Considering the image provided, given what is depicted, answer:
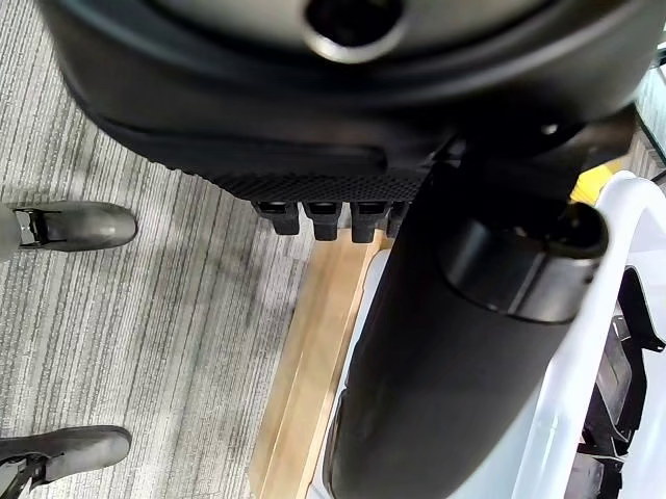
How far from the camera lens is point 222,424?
57.0 cm

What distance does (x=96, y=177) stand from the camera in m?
0.453

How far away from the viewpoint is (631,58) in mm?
42

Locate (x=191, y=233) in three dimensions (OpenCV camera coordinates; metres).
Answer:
(-0.255, -0.050, 0.515)

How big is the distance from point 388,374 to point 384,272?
25mm

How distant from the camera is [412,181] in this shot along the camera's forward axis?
0.084 m

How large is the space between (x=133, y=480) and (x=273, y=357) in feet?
0.957

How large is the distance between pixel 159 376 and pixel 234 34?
60.6cm

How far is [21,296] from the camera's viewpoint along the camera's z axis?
434mm

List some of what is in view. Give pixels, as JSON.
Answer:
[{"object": "flat light wooden board", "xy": [312, 365]}]

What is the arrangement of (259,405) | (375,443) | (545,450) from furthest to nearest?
(259,405)
(545,450)
(375,443)

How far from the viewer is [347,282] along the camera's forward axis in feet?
1.768

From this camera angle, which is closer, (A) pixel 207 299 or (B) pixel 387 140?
(B) pixel 387 140

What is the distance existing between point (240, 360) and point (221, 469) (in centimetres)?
20.4

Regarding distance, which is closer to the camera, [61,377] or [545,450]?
[545,450]

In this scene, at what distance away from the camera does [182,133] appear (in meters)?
0.055

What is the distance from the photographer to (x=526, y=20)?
0.039 metres

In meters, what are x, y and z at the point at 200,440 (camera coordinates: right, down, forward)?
(-0.260, 0.310, 0.558)
